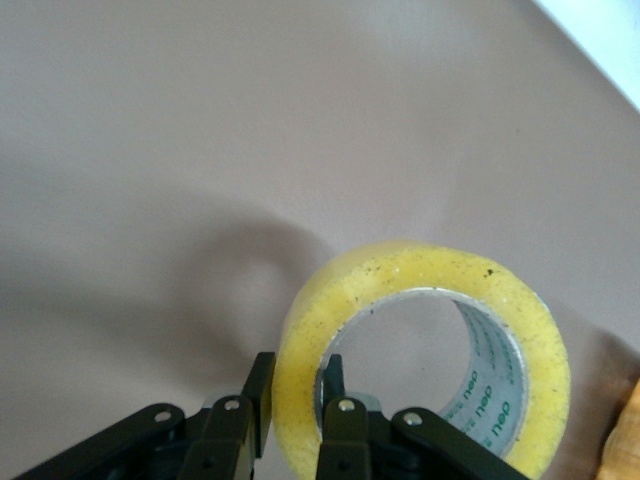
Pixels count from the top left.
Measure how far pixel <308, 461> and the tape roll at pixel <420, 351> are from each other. 17.5 centimetres
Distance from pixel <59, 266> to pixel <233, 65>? 15.1 centimetres
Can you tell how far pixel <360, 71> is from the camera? 27.0 centimetres
